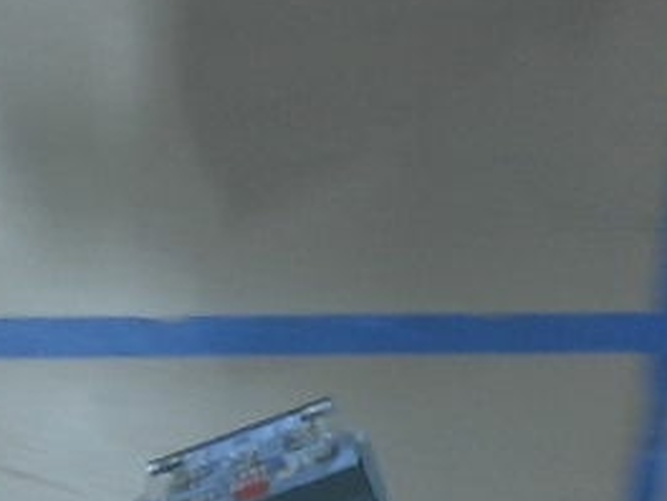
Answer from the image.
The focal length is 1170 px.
1. How far off is the point at (354, 77) from whoever took this picture?
A: 432 mm
B: 252 mm
B
2. For this image, determine the depth of the point at (415, 24).
A: 163 mm
B: 592 mm
C: 386 mm
D: 251 mm
D
3. Find the depth of the point at (16, 474).
A: 36 mm
B: 137 mm
C: 70 mm
D: 267 mm
D
4. The point at (13, 368) is how far from the camera?
A: 259 mm
B: 121 mm
A
5. Camera distance of the point at (410, 36)?
A: 82 mm
B: 252 mm
C: 47 mm
D: 144 mm
B
